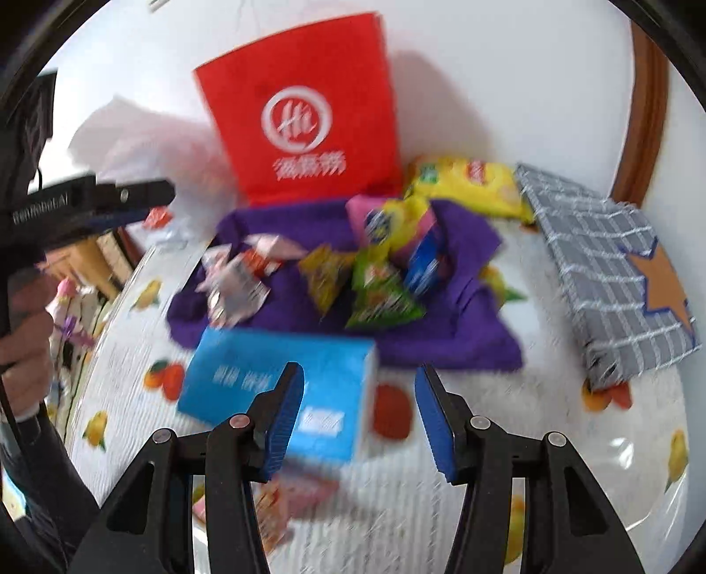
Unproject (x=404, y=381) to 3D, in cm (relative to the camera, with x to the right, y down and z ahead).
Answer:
(4.0, 7.0, 22.6)

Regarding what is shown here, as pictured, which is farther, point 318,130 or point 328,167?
point 328,167

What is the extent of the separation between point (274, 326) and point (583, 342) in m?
0.316

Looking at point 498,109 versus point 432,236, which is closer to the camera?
point 432,236

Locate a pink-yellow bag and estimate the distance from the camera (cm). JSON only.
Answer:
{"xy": [392, 225], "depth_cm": 25.9}

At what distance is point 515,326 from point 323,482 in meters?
0.224

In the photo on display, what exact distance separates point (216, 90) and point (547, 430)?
1.630 feet

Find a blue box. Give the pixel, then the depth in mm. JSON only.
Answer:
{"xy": [331, 375], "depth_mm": 176}

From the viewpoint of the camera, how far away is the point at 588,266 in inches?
8.93

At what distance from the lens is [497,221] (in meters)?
0.326

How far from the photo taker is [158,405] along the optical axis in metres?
0.236

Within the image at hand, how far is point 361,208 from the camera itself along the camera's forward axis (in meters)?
0.286

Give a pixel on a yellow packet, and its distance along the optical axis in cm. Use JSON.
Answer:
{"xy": [326, 274], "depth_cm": 24.9}

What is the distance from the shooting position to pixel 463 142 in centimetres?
36.0

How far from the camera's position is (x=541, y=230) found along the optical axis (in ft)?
0.874

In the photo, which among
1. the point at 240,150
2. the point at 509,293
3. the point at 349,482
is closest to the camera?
the point at 349,482

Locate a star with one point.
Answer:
(664, 283)

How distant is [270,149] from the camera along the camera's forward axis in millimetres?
296

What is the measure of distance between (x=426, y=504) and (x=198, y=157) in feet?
1.654

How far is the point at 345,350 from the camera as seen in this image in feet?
0.614

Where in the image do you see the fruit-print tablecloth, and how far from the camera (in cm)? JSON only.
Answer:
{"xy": [507, 419], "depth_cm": 18.8}

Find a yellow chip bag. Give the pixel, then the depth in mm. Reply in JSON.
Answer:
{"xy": [467, 186], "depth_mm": 323}

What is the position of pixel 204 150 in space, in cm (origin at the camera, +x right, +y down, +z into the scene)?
(-24.3, -23.6, 33.0)
